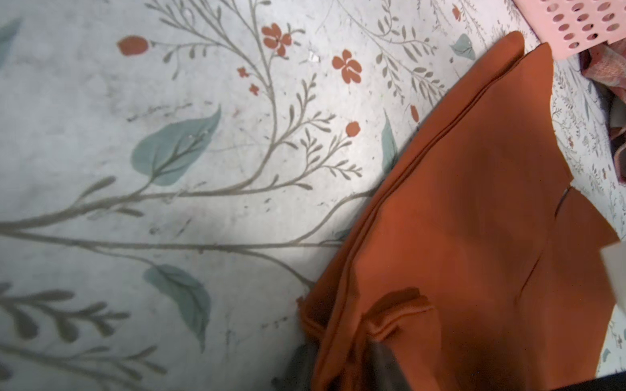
**Question:** i need the depth for the surface at column 59, row 321
Tell me briefly.
**Answer:** It's about 7.0cm away.

**Question:** i need the depth for the surface at column 601, row 367
Tell me briefly.
**Answer:** It's about 23.4cm away.

**Question:** i need the depth for the surface at column 546, row 181
Tell me briefly.
**Answer:** It's about 21.1cm away.

**Question:** i need the depth for the surface at column 315, row 339
Tell me briefly.
**Answer:** It's about 9.6cm away.

**Question:** i need the depth for the surface at column 613, row 11
Tell me briefly.
**Answer:** It's about 22.6cm away.

**Question:** i need the depth for the surface at column 108, row 165
Tell me briefly.
**Answer:** It's about 8.0cm away.

